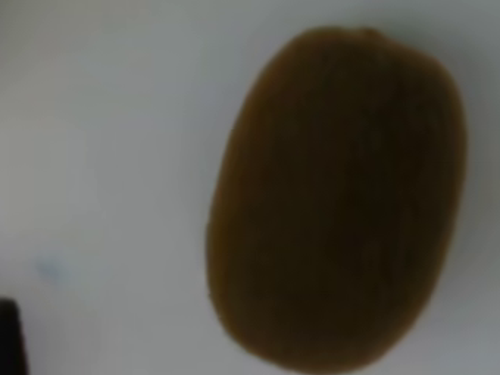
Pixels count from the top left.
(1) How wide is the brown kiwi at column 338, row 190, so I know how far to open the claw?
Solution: 5.5 centimeters
